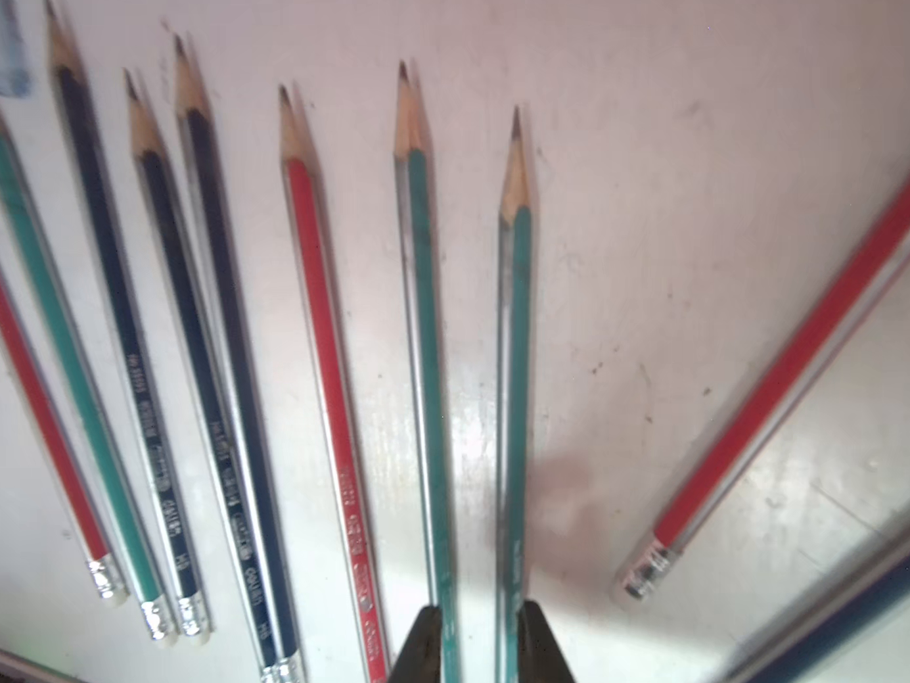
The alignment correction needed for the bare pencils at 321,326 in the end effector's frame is 4.2 centimeters left and 4.8 centimeters up.
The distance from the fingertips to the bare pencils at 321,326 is 7.7 centimeters.
